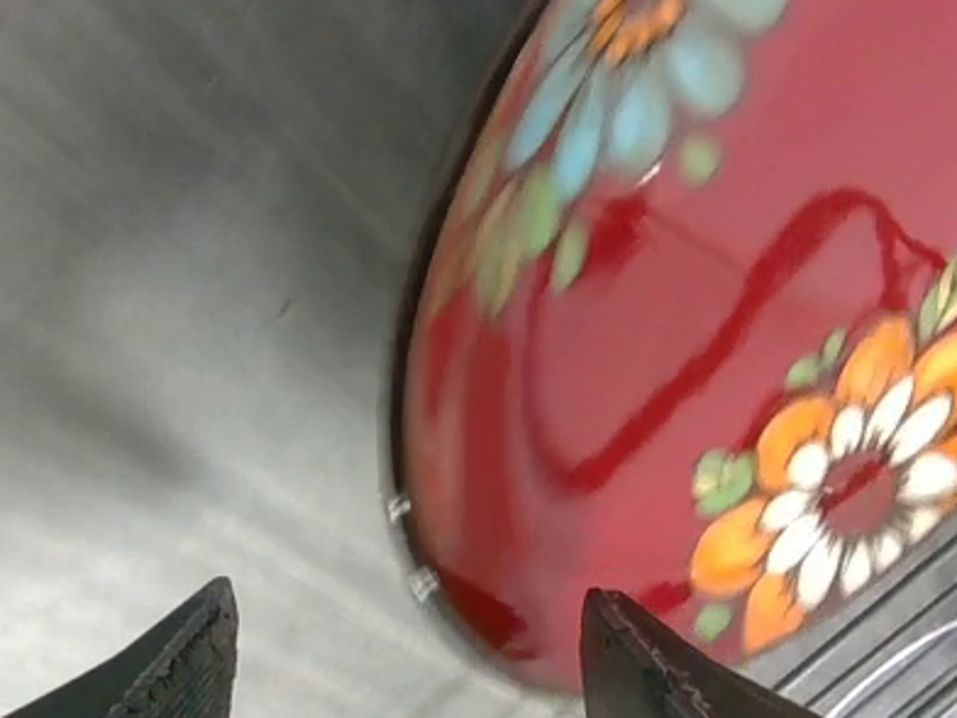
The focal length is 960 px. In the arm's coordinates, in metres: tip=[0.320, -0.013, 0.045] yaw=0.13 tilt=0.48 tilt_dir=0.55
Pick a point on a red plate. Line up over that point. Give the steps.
Red plate: at (823, 169)
Where the gripper would land: (343, 481)
Offset right in the picture ~ 0.065 m
Offset up in the picture ~ 0.057 m
Picture right, in the arm's axes = (cos(yaw), sin(yaw)) = (cos(0.13), sin(0.13)) = (0.992, 0.130)
Picture up, in the arm's axes = (-sin(yaw), cos(yaw)) = (-0.130, 0.992)
Move = offset right * picture right + offset up * picture up = 0.065 * (0.992, 0.130) + 0.057 * (-0.130, 0.992) = (0.057, 0.065) m
New position = tip + move = (0.320, -0.013) + (0.057, 0.065) = (0.377, 0.052) m
Length of the move = sqrt(0.057**2 + 0.065**2) = 0.086 m
Lined up before moving (within 0.02 m)? 0.086 >= 0.02, so no
